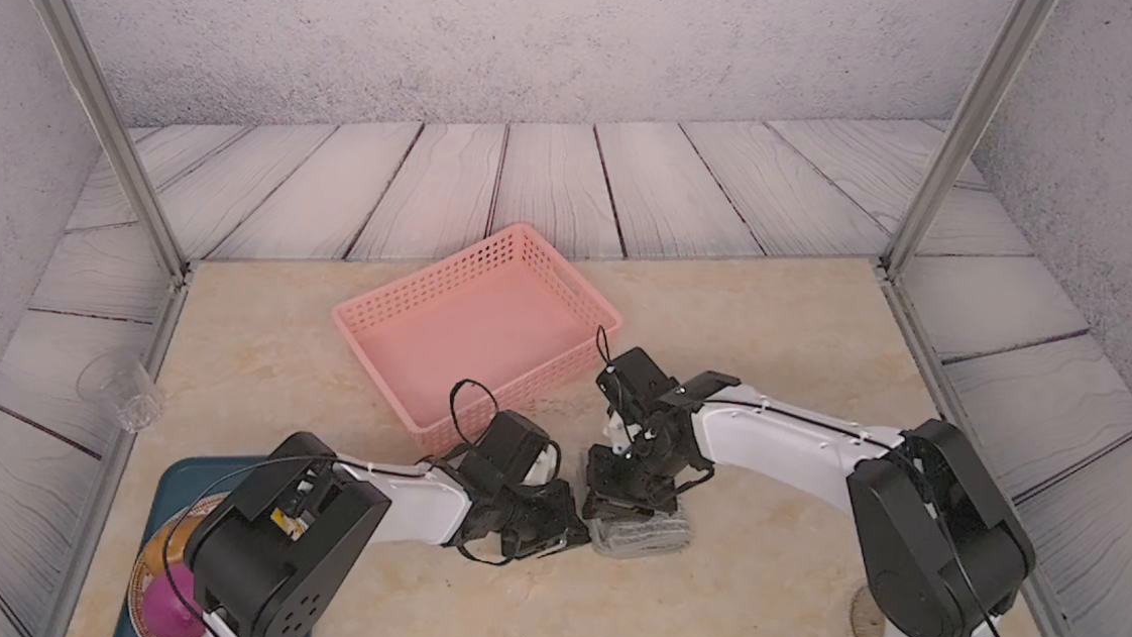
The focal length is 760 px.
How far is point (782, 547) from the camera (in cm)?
92.6
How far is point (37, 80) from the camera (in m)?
0.925
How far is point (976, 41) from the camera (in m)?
0.988
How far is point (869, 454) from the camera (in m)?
0.535
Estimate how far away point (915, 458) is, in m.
0.542
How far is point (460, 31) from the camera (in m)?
0.980
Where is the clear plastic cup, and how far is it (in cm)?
(118, 383), 104.7 cm
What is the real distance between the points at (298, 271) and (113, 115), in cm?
34.4
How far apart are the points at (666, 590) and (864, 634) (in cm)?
21.7
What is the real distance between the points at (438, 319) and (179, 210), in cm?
44.8
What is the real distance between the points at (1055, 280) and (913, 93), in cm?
30.6
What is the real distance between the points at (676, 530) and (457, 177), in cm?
59.2
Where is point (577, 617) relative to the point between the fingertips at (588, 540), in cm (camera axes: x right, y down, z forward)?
-1.9, 7.2, -5.2
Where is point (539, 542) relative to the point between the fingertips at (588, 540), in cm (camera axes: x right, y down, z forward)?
-6.4, -2.0, -7.6
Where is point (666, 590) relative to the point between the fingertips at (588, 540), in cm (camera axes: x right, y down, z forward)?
8.7, 4.9, -3.1
